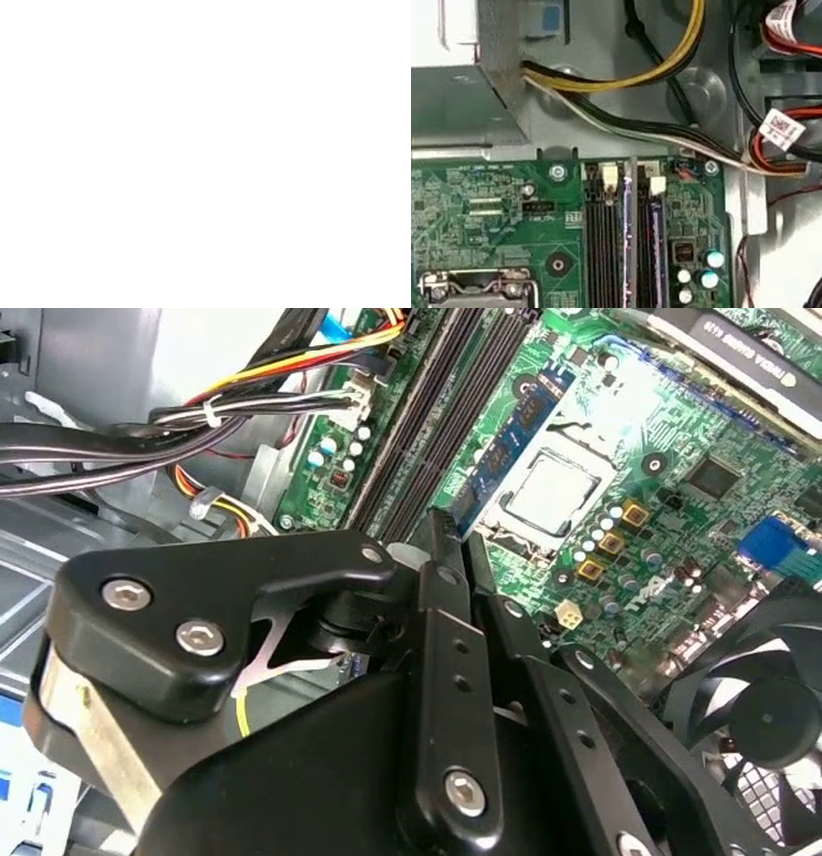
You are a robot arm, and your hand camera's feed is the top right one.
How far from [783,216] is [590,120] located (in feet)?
0.362

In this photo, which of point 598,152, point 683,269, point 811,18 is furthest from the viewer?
point 598,152

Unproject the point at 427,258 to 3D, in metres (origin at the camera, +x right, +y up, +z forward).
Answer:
(-0.088, -0.049, 0.261)

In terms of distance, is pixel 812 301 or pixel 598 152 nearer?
pixel 812 301

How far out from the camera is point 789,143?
209 mm

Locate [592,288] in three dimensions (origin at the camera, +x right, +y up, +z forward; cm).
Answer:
(-1.1, -6.2, 25.9)

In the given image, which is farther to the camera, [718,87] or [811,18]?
[718,87]

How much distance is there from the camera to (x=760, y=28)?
248 millimetres

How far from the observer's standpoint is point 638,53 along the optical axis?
0.951 feet

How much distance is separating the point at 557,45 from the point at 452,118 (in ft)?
0.339

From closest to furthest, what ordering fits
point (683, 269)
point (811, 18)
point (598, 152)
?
point (811, 18)
point (683, 269)
point (598, 152)

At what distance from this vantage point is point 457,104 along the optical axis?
17.4cm

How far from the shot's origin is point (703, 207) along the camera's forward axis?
0.895 ft

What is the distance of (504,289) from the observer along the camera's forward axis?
0.261 meters

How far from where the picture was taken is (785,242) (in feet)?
0.951

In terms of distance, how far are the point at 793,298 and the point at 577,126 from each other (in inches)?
5.50

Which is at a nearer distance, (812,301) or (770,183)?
(812,301)

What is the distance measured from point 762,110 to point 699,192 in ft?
0.174

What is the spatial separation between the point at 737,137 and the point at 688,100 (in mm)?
31

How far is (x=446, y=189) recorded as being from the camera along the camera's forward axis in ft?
0.870

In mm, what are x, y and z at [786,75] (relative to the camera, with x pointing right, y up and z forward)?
(84, 39, 290)

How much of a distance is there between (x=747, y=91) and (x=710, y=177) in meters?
0.048

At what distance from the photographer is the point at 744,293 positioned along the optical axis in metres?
0.282
